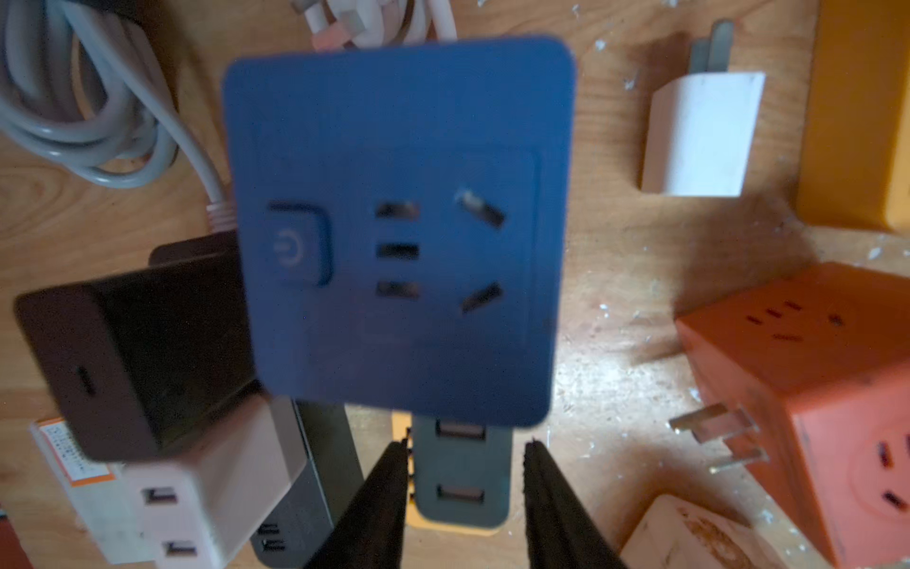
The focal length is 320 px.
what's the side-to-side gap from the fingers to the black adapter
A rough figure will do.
left by 84 mm

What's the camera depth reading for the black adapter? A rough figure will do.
81 mm

